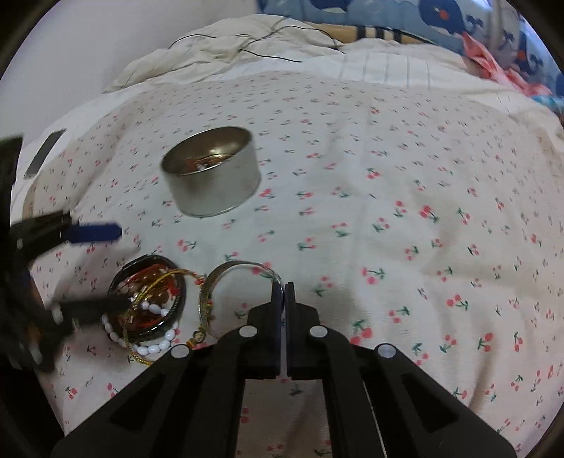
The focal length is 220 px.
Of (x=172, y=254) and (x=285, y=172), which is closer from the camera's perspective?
(x=172, y=254)

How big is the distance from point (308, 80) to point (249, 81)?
0.14 metres

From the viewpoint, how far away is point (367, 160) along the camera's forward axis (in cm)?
20.5

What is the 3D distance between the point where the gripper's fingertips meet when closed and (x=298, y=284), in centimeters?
1.7

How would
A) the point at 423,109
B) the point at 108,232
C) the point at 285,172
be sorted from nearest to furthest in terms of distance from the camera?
the point at 108,232 < the point at 285,172 < the point at 423,109

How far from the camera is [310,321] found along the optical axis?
0.286 feet

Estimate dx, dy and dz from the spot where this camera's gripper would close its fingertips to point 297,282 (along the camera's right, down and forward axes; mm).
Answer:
(9, -6, 14)

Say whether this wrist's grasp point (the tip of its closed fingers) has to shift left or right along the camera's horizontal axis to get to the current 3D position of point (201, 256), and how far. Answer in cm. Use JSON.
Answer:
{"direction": "left", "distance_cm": 6.9}

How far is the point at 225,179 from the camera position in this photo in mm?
176

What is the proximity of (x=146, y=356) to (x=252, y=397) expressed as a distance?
0.297 feet

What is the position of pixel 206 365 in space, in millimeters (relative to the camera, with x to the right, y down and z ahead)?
(-27, 46, 64)

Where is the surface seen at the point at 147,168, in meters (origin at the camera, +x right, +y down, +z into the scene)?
(-0.206, -0.103, 0.273)

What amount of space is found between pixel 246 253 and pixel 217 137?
0.496 feet

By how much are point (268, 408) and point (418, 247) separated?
0.15 meters

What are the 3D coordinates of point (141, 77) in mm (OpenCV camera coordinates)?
(-467, -526, 454)

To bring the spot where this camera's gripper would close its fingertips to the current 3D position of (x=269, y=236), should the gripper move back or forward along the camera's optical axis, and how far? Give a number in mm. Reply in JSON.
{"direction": "forward", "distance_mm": 38}

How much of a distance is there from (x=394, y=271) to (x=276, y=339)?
101 mm

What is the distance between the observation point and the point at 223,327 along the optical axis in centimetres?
14.1

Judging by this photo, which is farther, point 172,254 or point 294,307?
point 172,254

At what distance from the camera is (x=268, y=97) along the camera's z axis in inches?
13.27

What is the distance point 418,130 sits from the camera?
233 mm

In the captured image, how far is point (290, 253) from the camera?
154mm

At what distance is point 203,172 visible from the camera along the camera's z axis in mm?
162

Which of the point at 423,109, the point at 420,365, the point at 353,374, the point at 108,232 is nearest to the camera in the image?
the point at 353,374

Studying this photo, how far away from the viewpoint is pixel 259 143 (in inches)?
10.40

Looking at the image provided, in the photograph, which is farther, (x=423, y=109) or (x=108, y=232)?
(x=423, y=109)

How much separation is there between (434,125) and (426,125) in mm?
18
